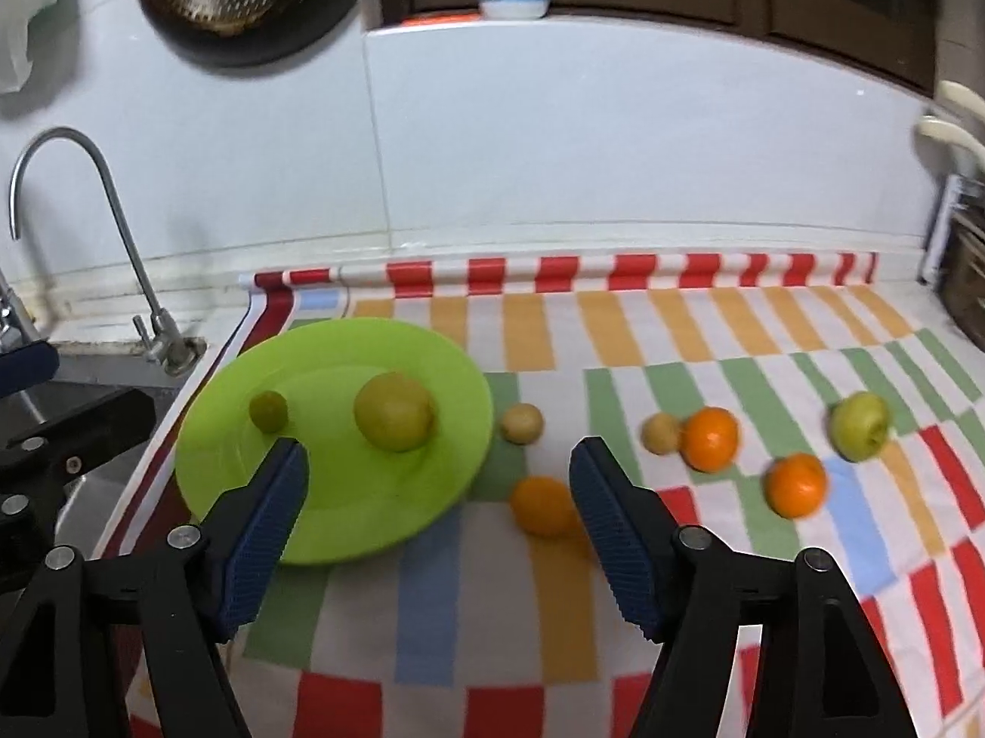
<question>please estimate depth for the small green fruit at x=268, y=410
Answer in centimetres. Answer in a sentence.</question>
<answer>From where the picture was taken, the small green fruit at x=268, y=410 is about 30.1 centimetres away.</answer>
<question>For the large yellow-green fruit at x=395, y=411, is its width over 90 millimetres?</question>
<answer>No.</answer>
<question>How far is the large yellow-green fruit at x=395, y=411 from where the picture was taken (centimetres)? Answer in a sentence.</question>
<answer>Seen from the camera, the large yellow-green fruit at x=395, y=411 lies at a depth of 26.9 centimetres.</answer>
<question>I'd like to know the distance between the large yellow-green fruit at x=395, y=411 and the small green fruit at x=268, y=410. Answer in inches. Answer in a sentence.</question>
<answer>The small green fruit at x=268, y=410 lies at a distance from the large yellow-green fruit at x=395, y=411 of about 3.8 inches.</answer>
